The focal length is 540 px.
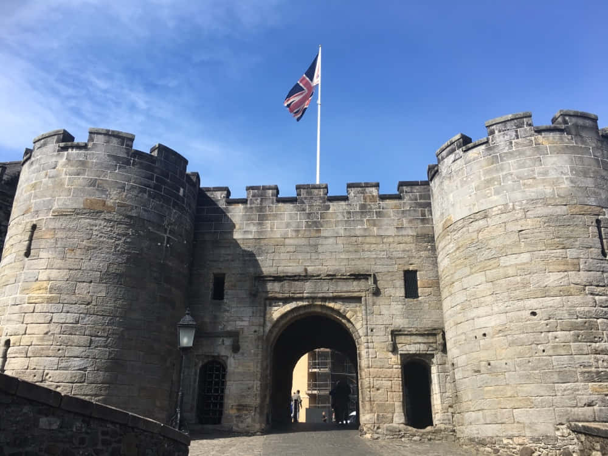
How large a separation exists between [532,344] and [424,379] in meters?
5.31

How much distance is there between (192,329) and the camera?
8914 millimetres

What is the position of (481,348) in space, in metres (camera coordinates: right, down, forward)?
(3.45, 2.34, 10.50)

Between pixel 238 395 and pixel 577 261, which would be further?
pixel 238 395

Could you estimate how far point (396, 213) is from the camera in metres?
13.9

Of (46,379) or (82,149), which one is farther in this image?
(82,149)

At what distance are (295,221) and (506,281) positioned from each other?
18.5ft

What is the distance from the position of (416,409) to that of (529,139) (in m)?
7.51

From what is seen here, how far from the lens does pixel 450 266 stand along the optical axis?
38.9 ft

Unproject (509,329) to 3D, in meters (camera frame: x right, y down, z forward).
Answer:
(3.85, 1.90, 10.09)

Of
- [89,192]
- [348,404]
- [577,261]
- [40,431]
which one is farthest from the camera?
[348,404]

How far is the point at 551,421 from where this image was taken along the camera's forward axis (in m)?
9.20

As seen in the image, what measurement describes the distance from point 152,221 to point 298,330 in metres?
6.34

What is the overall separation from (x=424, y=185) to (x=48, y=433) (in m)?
11.0

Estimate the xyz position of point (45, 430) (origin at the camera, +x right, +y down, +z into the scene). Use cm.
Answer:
(-253, 199, 530)

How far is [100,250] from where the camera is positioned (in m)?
11.3

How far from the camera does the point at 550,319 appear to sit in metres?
9.71

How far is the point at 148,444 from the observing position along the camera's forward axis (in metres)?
7.09

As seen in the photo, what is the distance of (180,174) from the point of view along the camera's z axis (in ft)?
44.1

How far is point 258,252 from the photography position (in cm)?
1385

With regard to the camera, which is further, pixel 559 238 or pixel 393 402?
pixel 393 402

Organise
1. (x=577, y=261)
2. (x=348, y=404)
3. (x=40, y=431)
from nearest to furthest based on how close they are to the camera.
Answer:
1. (x=40, y=431)
2. (x=577, y=261)
3. (x=348, y=404)

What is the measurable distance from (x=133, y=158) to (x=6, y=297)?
3.93 m
